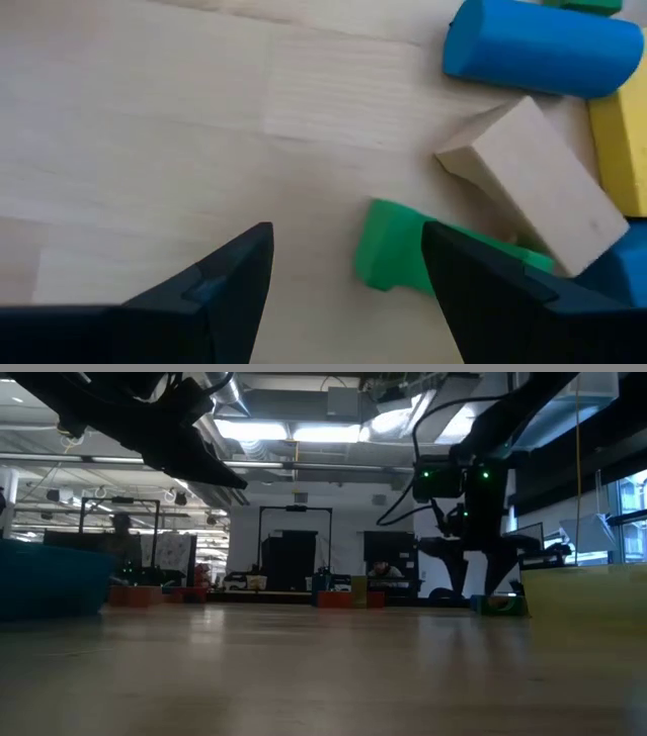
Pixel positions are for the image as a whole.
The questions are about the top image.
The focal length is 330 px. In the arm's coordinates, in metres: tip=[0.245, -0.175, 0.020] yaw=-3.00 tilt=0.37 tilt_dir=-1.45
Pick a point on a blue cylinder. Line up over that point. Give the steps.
Blue cylinder: at (547, 45)
Going straight down, the gripper lands at: (346, 224)
Offset right in the picture ≈ 0.070 m
Offset up in the picture ≈ 0.066 m
Picture right, in the arm's axes = (cos(yaw), sin(yaw)) = (cos(-3.00), sin(-3.00)) = (-0.990, -0.141)
Picture up, in the arm's axes = (-sin(yaw), cos(yaw)) = (0.141, -0.990)
Move = offset right · picture right + offset up · picture up = 0.070 · (-0.990, -0.141) + 0.066 · (0.141, -0.990) = (-0.060, -0.075) m
New position = tip + move = (0.245, -0.175) + (-0.060, -0.075) = (0.185, -0.250) m
Distance to move = √((-0.060)² + (-0.075)²) = 0.096 m
Lined up already (within 0.02 m)? 0.096 ≥ 0.02, so no
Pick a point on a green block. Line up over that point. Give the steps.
Green block: at (389, 257)
Going straight down, the gripper lands at: (346, 224)
Offset right in the picture ≈ 0.013 m
Offset up in the picture ≈ -0.009 m
Picture right, in the arm's axes = (cos(yaw), sin(yaw)) = (cos(-3.00), sin(-3.00)) = (-0.990, -0.141)
Picture up, in the arm's axes = (-sin(yaw), cos(yaw)) = (0.141, -0.990)
Move = offset right · picture right + offset up · picture up = 0.013 · (-0.990, -0.141) + (-0.009) · (0.141, -0.990) = (-0.014, 0.007) m
New position = tip + move = (0.245, -0.175) + (-0.014, 0.007) = (0.231, -0.168) m
Distance to move = √((-0.014)² + 0.007²) = 0.016 m
Lined up already (within 0.02 m)? 0.016 < 0.02, so yes
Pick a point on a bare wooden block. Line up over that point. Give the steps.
Bare wooden block: at (531, 182)
Going straight down, the gripper lands at: (346, 224)
Offset right in the picture ≈ 0.061 m
Offset up in the picture ≈ 0.018 m
Picture right, in the arm's axes = (cos(yaw), sin(yaw)) = (cos(-3.00), sin(-3.00)) = (-0.990, -0.141)
Picture up, in the arm's axes = (-sin(yaw), cos(yaw)) = (0.141, -0.990)
Move = offset right · picture right + offset up · picture up = 0.061 · (-0.990, -0.141) + 0.018 · (0.141, -0.990) = (-0.058, -0.026) m
New position = tip + move = (0.245, -0.175) + (-0.058, -0.026) = (0.187, -0.201) m
Distance to move = √((-0.058)² + (-0.026)²) = 0.064 m
Lined up already (within 0.02 m)? 0.064 ≥ 0.02, so no
